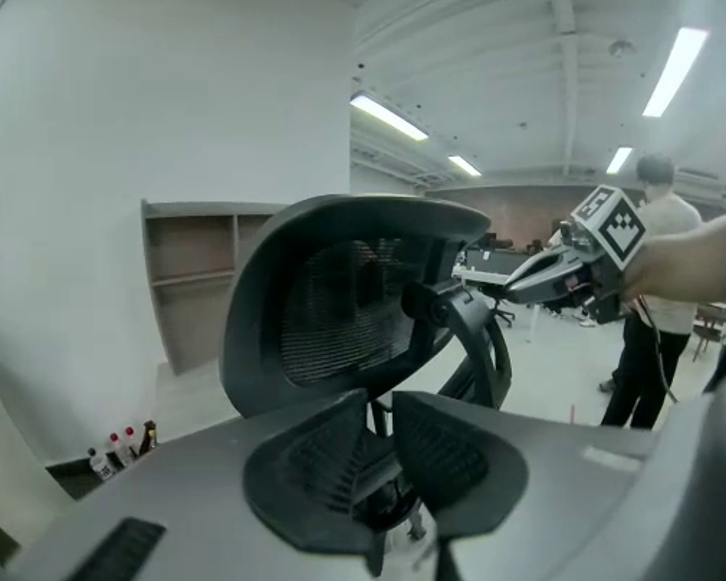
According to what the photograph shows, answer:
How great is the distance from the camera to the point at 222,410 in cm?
54.2

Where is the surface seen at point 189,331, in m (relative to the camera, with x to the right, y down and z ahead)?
(-0.690, 0.165, 0.730)

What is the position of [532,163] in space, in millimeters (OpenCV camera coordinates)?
(3629, -2740, 3486)

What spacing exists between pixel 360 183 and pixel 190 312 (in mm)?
4446

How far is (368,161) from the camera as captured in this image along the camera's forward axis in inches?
166.54

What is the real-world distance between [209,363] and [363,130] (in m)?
3.76

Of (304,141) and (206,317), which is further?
(304,141)

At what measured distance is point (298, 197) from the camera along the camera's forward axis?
1010 millimetres

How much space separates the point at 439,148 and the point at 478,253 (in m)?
2.26

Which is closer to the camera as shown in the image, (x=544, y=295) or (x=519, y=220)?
(x=544, y=295)

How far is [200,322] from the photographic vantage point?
0.76 metres

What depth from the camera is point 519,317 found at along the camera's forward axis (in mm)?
2976

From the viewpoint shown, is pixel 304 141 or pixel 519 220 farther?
pixel 519 220

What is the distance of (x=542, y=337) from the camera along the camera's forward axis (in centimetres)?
229.0

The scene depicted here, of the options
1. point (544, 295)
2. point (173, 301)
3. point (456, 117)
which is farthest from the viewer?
point (456, 117)

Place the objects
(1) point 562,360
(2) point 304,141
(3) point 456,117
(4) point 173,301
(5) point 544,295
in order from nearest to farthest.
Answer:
1. (5) point 544,295
2. (4) point 173,301
3. (2) point 304,141
4. (1) point 562,360
5. (3) point 456,117

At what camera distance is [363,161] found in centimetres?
413.1

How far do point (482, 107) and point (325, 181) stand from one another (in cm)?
275.3

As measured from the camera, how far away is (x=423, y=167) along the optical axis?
4.39 meters

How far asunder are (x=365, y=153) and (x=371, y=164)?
12.07 inches

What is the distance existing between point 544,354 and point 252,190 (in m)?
2.96

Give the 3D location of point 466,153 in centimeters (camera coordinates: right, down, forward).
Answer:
(209.6, -281.3, 370.0)

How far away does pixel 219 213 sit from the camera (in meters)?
0.72
